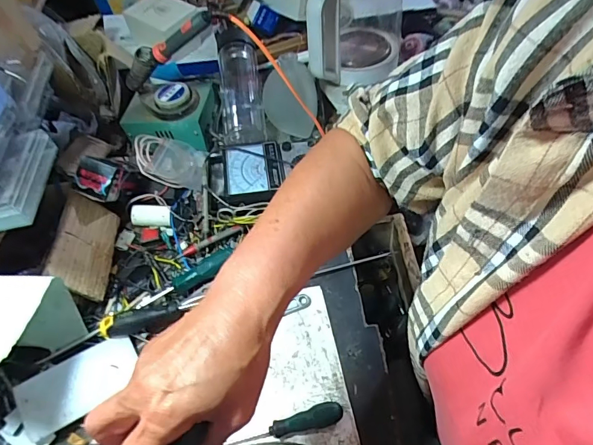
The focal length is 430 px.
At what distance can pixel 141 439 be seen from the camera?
0.257 metres

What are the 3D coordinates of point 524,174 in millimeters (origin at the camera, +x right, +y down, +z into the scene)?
(111, -23, 207)

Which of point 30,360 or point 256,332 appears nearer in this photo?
point 256,332

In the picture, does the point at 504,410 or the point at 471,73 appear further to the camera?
the point at 471,73

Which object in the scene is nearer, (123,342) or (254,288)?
(254,288)

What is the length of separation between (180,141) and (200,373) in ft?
1.649

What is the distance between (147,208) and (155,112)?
0.518ft

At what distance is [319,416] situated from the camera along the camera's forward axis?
471mm

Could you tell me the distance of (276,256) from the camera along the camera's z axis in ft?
0.997

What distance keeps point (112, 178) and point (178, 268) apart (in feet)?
0.495

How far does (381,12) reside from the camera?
0.798m

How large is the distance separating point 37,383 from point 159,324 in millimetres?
149

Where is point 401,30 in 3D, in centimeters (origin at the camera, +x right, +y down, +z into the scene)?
(18.5, -33.8, 75.2)

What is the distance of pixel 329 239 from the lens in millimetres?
333

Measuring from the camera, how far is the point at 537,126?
0.191m

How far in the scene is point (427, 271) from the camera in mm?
331

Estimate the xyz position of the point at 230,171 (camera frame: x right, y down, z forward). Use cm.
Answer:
(-10.0, -7.8, 64.8)

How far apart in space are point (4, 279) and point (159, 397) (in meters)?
0.303

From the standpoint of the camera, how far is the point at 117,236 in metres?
0.618

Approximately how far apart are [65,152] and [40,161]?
0.729 ft

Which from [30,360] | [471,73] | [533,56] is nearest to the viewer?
[533,56]

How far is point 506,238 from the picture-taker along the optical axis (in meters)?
0.245

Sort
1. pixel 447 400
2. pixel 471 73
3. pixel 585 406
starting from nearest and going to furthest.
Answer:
1. pixel 585 406
2. pixel 471 73
3. pixel 447 400
